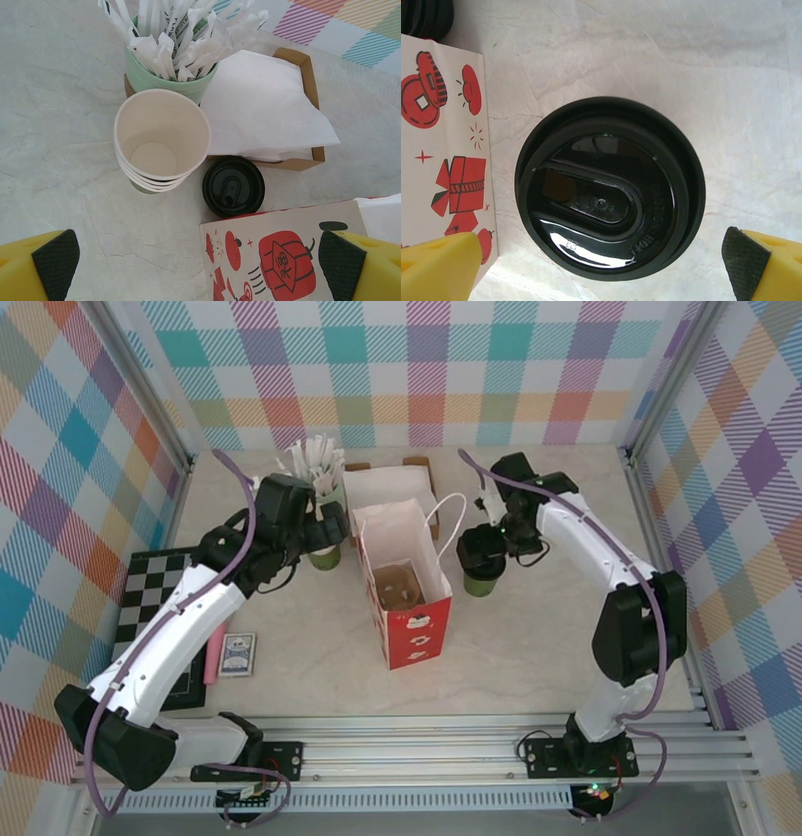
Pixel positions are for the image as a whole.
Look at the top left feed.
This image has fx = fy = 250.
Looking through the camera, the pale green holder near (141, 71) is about 0.24m away.
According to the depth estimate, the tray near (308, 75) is 0.45m from the camera.
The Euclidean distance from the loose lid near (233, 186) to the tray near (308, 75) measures 0.26m.
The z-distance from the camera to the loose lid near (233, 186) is 0.37m.
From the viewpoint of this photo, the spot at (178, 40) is 0.26m away.
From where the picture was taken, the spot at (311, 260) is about 0.15m away.
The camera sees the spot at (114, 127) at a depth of 0.21m.
